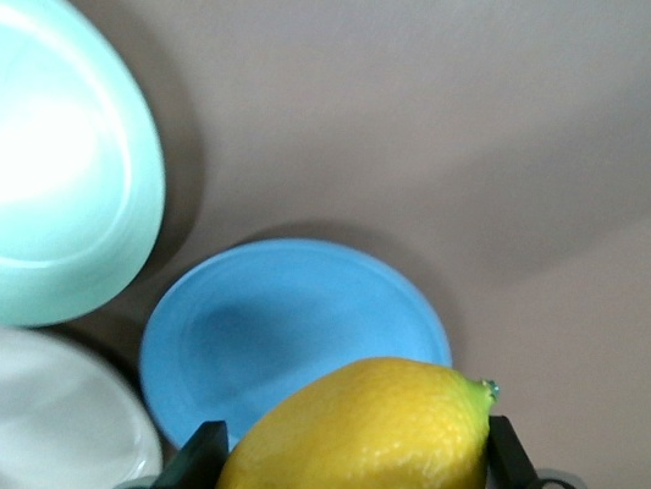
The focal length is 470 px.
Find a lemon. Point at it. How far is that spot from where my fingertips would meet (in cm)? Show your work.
Where the fingertips would meet: pixel (356, 428), depth ≈ 16.4 cm
Lemon: pixel (367, 459), depth ≈ 11.5 cm
Ahead = object depth - fingertip depth = 11.5 - 16.4 = -4.9 cm
Right of the fingertips ≈ 0.6 cm
Down from the fingertips ≈ -1.0 cm
Straight-line distance = sqrt(ahead^2 + right^2 + down^2) = sqrt((-4.9)^2 + 0.6^2 + (-1.0)^2) = 5.0 cm
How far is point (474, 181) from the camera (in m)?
0.28
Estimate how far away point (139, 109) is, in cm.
25.0
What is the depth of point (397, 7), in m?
0.25
